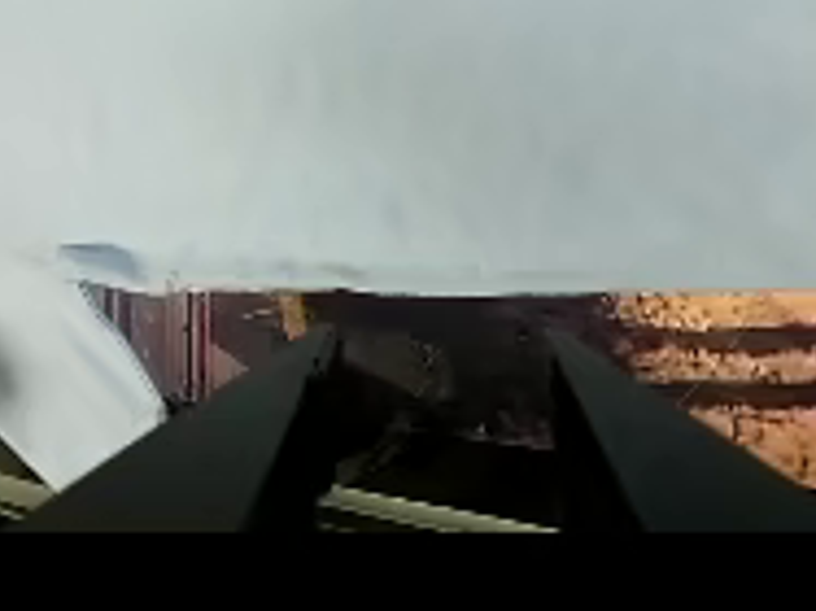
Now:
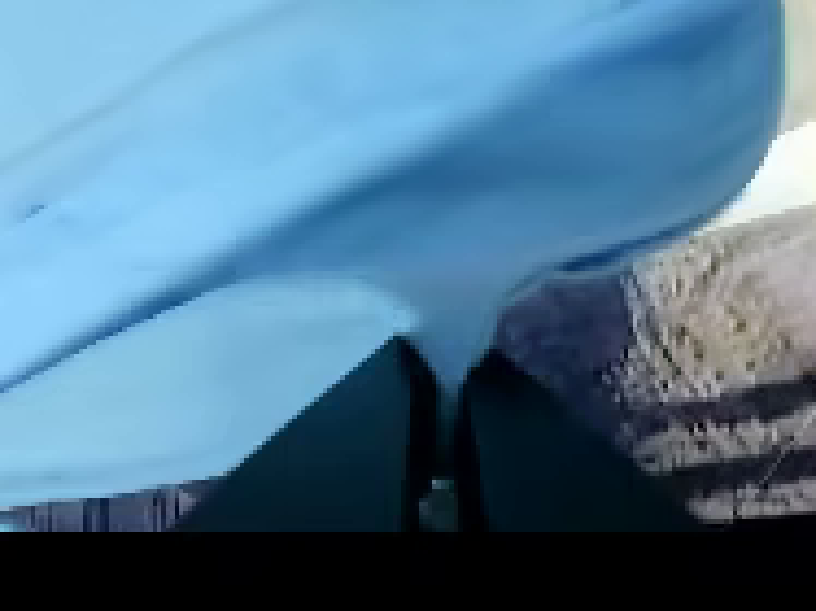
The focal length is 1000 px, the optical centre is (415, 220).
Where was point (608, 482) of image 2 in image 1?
on the gripper
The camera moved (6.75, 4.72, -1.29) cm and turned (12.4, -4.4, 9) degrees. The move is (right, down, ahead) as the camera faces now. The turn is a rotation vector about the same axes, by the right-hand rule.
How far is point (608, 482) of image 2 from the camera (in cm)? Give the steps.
Same point in image 1: it moves with the camera, so can't triangulate
Depth by eye ≈ 13.6 cm
